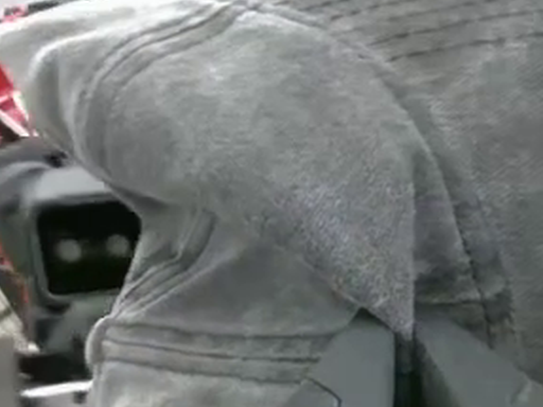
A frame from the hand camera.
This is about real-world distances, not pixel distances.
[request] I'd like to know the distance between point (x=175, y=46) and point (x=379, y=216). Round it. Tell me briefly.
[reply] 5 cm or so.
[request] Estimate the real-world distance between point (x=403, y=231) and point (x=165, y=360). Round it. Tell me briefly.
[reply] Best guess: 5 cm.
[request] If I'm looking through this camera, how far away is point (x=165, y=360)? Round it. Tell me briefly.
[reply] Maybe 11 cm.
